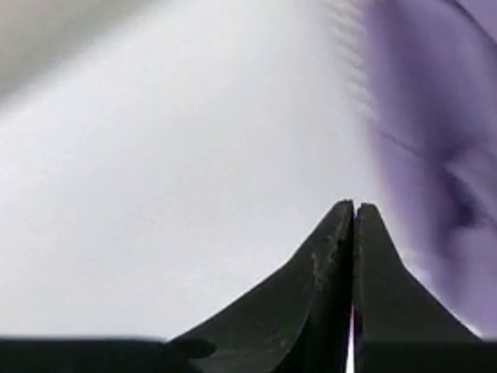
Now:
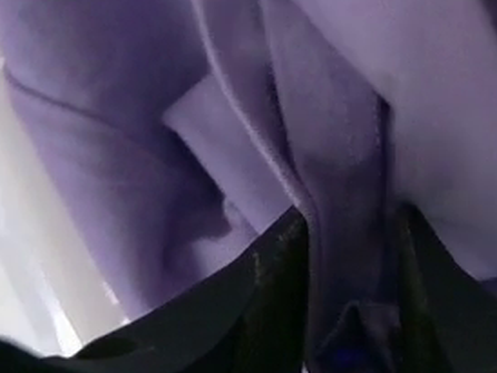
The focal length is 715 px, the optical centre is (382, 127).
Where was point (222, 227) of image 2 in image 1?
[475, 224]
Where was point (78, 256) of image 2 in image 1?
[399, 229]
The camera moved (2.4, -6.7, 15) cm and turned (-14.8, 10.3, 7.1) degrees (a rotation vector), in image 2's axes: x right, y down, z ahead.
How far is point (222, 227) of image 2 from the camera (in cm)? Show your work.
Same point in image 1: (475, 224)
Lens distortion: small
With the camera's turn undone = (475, 224) rotated by (14.8, -10.3, -7.1) degrees = (345, 34)
Disparity in y = 34 - 227 = -193 px
Pixels from centre = 34 - 127 = -93 px
Depth = (focal length * move down - pixels from centre * move ahead) / disparity = (715 * (-6.7) - (-93) * 15) / (-193) = (-4790.5 - (-1395)) / (-193) = -3395.5 / (-193) = 17.6 cm
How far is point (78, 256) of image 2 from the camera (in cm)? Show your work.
Same point in image 1: (399, 229)
Lens distortion: small
With the camera's turn undone = (399, 229) rotated by (14.8, -10.3, -7.1) degrees = (270, 49)
Disparity in y = 49 - 256 = -207 px
Pixels from centre = 49 - 127 = -78 px
Depth = (focal length * move down - pixels from centre * move ahead) / disparity = (715 * (-6.7) - (-78) * 15) / (-207) = (-4790.5 - (-1170)) / (-207) = -3620.5 / (-207) = 17.5 cm
